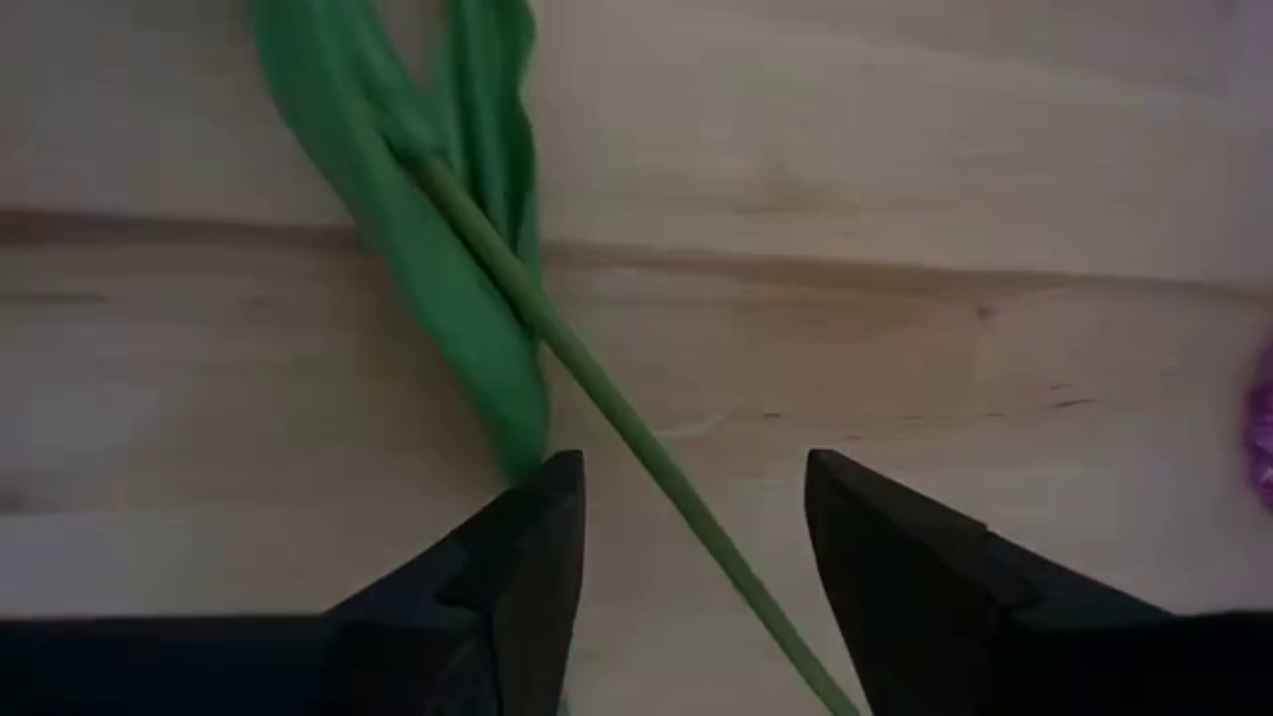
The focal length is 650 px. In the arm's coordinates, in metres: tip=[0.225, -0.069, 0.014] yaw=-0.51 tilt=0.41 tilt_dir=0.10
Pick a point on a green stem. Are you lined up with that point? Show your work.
Green stem: at (637, 428)
Where the gripper would land: (653, 445)
Offset right in the picture: about -0.003 m
Offset up in the picture: about 0.004 m
Picture right, in the arm's axes = (cos(yaw), sin(yaw)) = (cos(-0.51), sin(-0.51)) = (0.873, -0.488)
Picture up, in the arm's axes = (-sin(yaw), cos(yaw)) = (0.488, 0.873)
Move = offset right * picture right + offset up * picture up = -0.003 * (0.873, -0.488) + 0.004 * (0.488, 0.873) = (-0.001, 0.005) m
Goal = tip + move = (0.225, -0.069) + (-0.001, 0.005) = (0.224, -0.064) m
Distance to move = sqrt((-0.001)^2 + 0.005^2) = 0.005 m
Lined up (within 0.02 m)? 0.005 < 0.02, so yes
